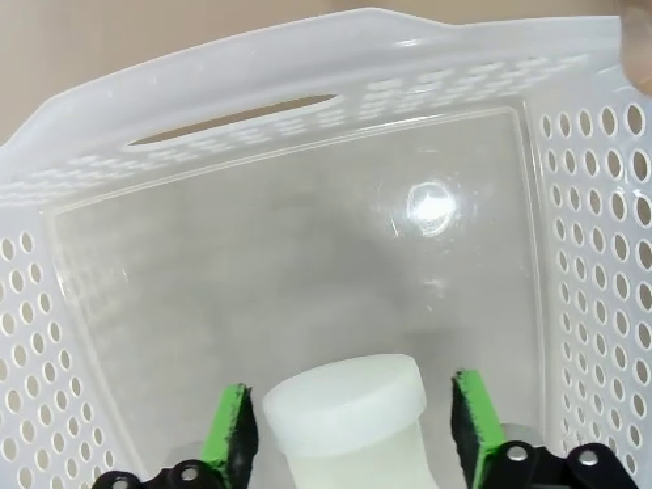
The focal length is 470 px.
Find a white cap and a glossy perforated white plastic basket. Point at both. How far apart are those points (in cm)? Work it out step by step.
White cap: pixel (339, 407), depth ~ 13.3 cm
Glossy perforated white plastic basket: pixel (458, 197), depth ~ 16.3 cm
Difference in the image plane ~ 7.8 cm
Depth difference = 16.3 - 13.3 = 3.0 cm
Distance = sqrt(difference in the image plane**2 + depth difference**2) = sqrt(7.8**2 + 3.0**2) = 8.4 cm
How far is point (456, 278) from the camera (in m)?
0.17
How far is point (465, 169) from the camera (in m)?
0.16
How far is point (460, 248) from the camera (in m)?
0.17
